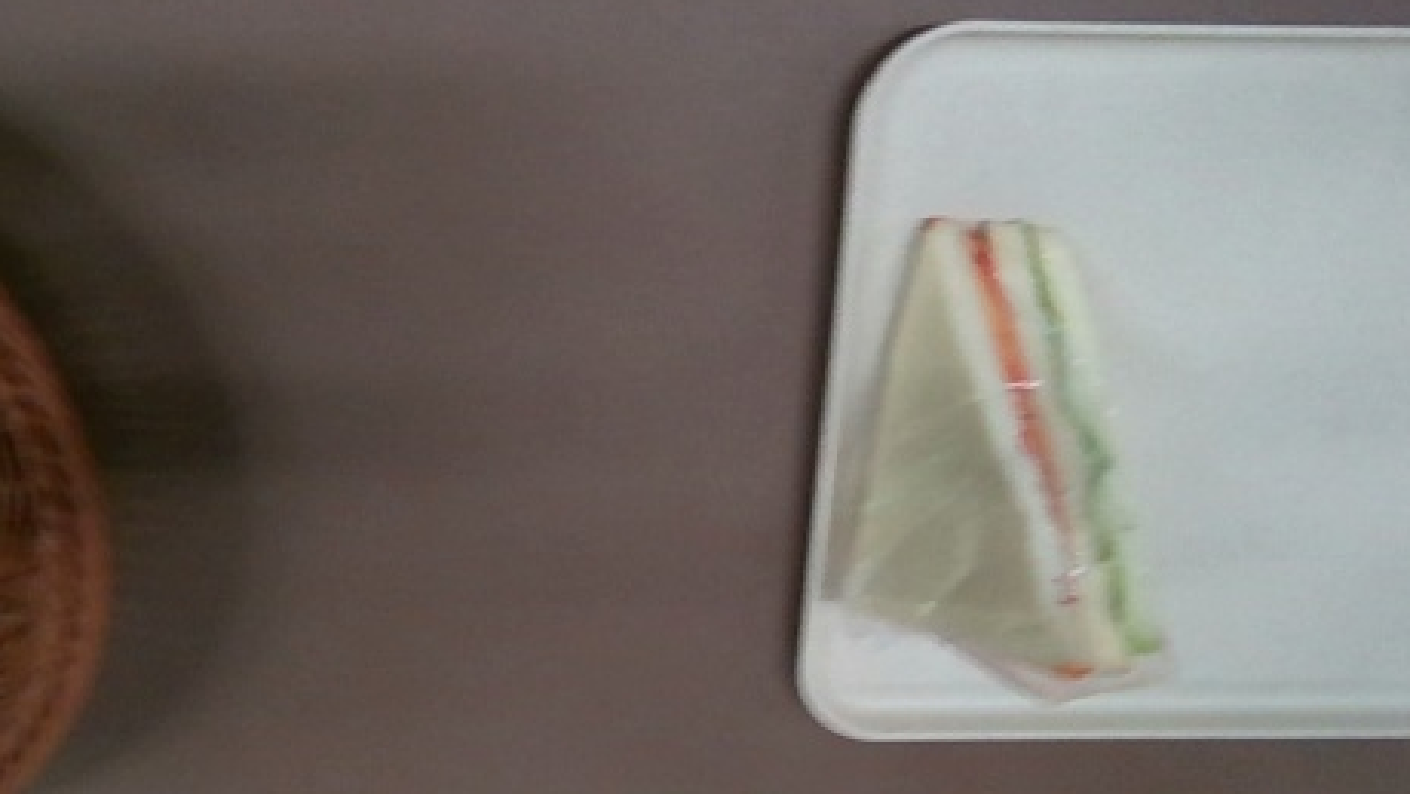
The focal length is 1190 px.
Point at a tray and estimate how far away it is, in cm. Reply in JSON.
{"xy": [1307, 222], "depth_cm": 39.5}
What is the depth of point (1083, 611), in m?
0.407
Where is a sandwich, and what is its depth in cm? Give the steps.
Location: (994, 464)
Edges: (915, 246), (1013, 683)
Size in the image = √((1013 - 915)² + (683 - 246)²) = 448 px
Real size ≈ 16.4 cm
Distance = focal length × real size / size in the image = 1190 × 16.4 / 448 = 43.6 cm
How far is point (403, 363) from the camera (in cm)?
41.1
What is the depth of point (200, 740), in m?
0.469
